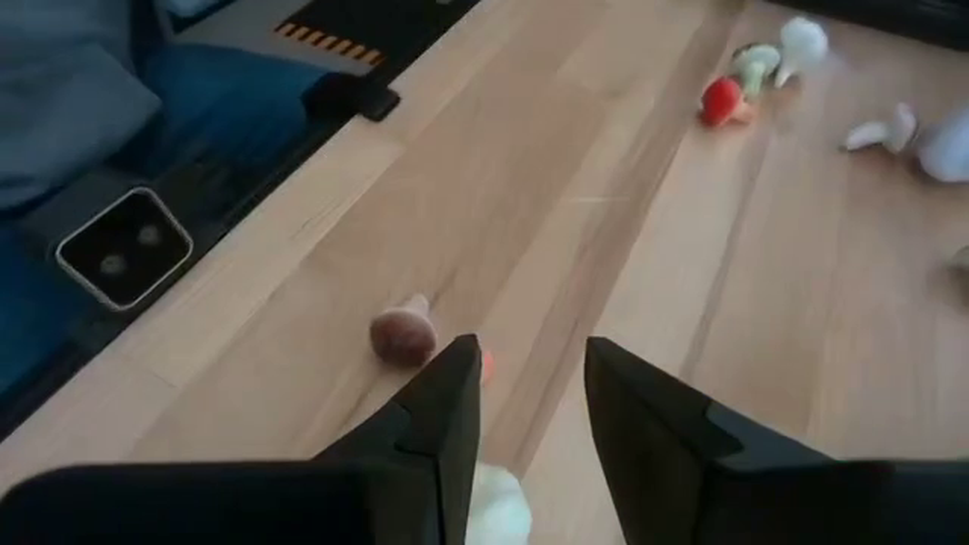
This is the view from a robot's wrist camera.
Can the hand, opened 6 centimeters, get around the small mushroom at [401, 327]? Write 1 for yes and 0 for no.
Answer:
1
The red mushroom at [724, 106] and the small mushroom at [401, 327]: which of them is farther from the lens?
Answer:
The red mushroom
How distant is the small mushroom at [401, 327] from the red mushroom at [724, 106]? Roughly is fine.
Answer:
23 centimeters
